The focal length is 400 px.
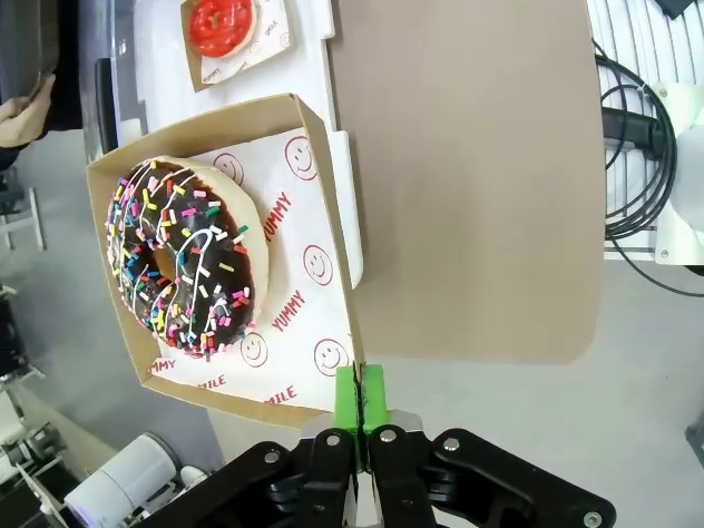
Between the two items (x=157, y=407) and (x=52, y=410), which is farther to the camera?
(x=52, y=410)

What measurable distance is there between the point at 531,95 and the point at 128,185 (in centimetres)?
34.1

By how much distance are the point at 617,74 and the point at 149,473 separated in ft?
10.303

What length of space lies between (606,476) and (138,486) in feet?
9.065

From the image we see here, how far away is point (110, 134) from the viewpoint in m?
0.284

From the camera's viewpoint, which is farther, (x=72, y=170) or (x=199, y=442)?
(x=199, y=442)

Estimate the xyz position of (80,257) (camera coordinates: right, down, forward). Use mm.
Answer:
(-1780, -45, 2234)

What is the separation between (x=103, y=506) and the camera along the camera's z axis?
6.315 feet

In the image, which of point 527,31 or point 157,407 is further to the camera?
point 157,407

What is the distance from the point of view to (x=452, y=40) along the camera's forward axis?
0.341 m

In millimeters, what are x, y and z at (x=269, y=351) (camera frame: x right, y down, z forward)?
(-39, 41, 184)

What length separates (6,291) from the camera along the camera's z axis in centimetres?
307.9

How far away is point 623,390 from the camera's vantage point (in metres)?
1.051

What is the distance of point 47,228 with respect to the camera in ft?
7.693

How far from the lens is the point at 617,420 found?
42.62 inches

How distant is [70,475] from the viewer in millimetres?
4375

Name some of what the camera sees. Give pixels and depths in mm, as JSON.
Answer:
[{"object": "brown cardboard tray", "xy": [301, 330], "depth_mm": 172}]

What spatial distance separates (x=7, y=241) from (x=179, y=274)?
4.096 metres
